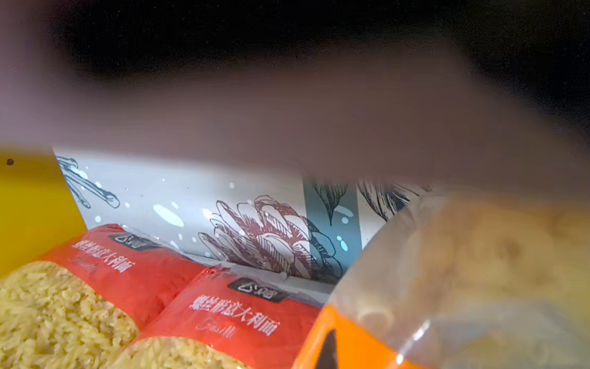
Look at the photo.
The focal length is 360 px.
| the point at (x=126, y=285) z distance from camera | 34.4 cm |
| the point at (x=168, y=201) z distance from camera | 40.0 cm |
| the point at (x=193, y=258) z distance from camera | 38.5 cm |
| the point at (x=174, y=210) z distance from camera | 39.9 cm |
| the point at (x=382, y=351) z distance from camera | 7.7 cm |
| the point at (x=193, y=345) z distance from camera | 26.5 cm |
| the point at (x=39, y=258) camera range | 37.8 cm |
